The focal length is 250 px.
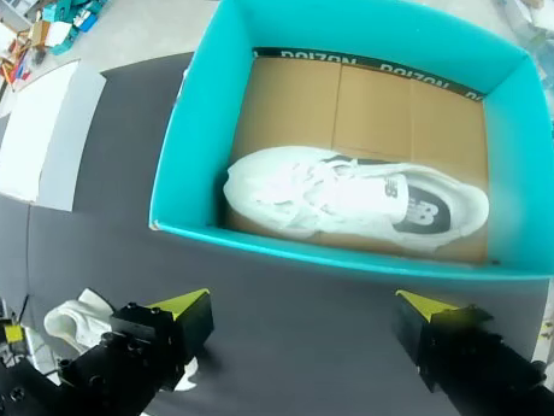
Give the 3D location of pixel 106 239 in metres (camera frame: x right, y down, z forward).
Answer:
(-0.306, 0.056, 0.379)

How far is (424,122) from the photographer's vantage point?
0.32m

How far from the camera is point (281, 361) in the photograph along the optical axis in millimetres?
316

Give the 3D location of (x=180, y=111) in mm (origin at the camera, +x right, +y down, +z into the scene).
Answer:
(-89, -85, 205)

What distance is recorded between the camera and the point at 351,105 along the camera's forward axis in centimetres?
33.4

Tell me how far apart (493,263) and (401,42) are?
13.16 inches

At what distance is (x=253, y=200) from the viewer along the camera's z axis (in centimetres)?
26.0

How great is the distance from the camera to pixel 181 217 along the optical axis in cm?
23.9

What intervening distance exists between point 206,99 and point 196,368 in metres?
0.35

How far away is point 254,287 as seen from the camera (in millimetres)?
332

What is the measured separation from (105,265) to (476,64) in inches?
26.61

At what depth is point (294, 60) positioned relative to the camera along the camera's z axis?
35.1 centimetres

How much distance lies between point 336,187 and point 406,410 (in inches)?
15.09

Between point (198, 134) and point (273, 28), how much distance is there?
0.19 meters

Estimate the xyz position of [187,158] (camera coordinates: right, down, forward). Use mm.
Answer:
(-88, -47, 235)

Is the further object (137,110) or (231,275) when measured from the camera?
(137,110)

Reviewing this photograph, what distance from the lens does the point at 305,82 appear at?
0.34 metres

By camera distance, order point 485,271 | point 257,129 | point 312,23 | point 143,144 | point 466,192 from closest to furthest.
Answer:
point 485,271, point 466,192, point 312,23, point 257,129, point 143,144

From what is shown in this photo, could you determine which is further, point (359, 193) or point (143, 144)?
point (143, 144)

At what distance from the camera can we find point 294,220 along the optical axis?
0.25m

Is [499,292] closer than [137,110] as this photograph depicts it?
Yes

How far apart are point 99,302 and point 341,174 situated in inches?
18.48

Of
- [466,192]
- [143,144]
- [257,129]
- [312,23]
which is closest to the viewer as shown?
[466,192]
